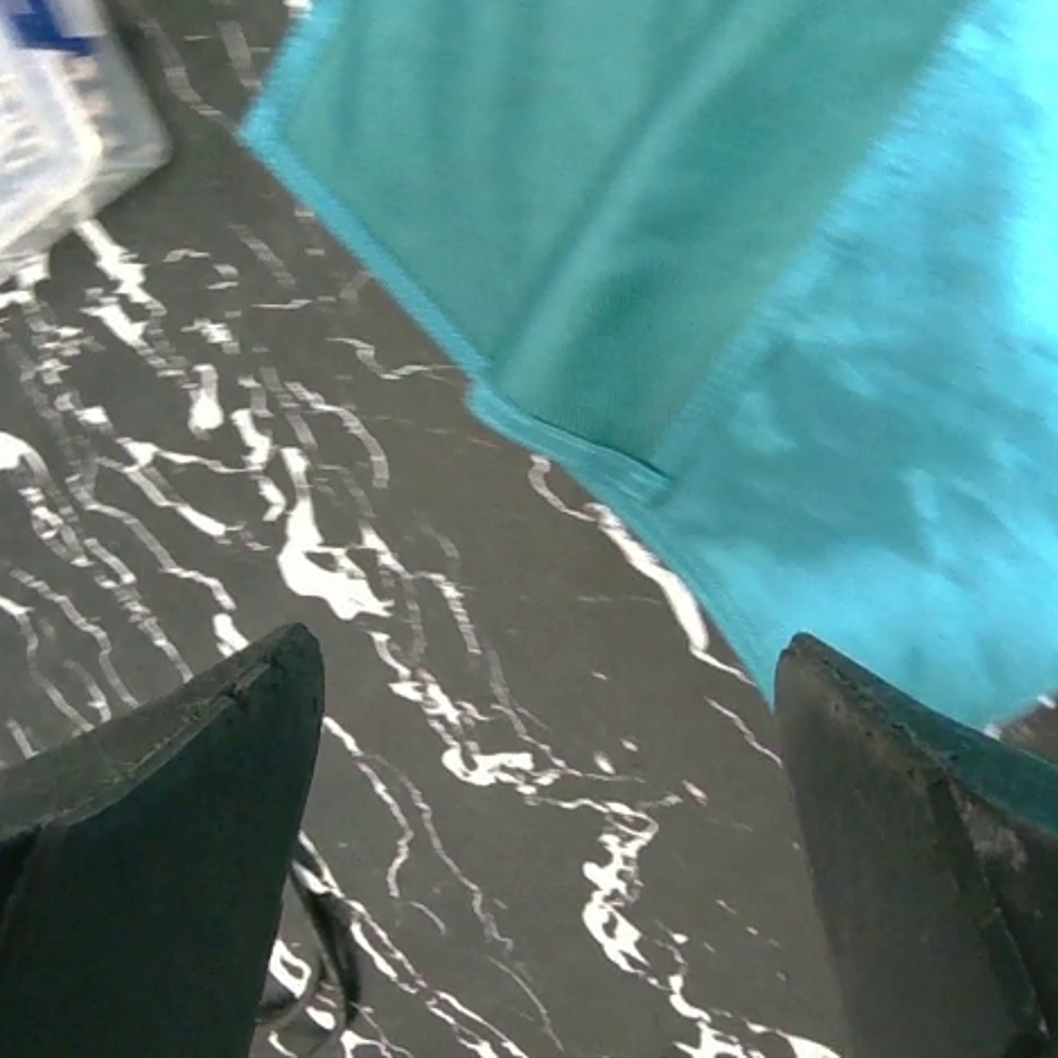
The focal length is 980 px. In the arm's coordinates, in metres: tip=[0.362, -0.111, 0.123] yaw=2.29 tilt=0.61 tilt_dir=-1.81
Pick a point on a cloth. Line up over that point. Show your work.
Cloth: at (980, 285)
Where the gripper would land: (714, 444)
Gap right in the image ≈ 0.055 m
Gap up in the image ≈ 0.043 m
Image right, in the arm's axes = (cos(yaw), sin(yaw)) = (cos(2.29), sin(2.29)) = (-0.659, 0.752)
Image up, in the arm's axes = (-sin(yaw), cos(yaw)) = (-0.752, -0.659)
Move = gap right · image right + gap up · image up = 0.055 · (-0.659, 0.752) + 0.043 · (-0.752, -0.659) = (-0.069, 0.013) m
Goal = tip + move = (0.362, -0.111) + (-0.069, 0.013) = (0.293, -0.098) m
Distance to move = √((-0.069)² + 0.013²) = 0.070 m
Lined up before the move (within 0.02 m)? 0.070 ≥ 0.02, so no
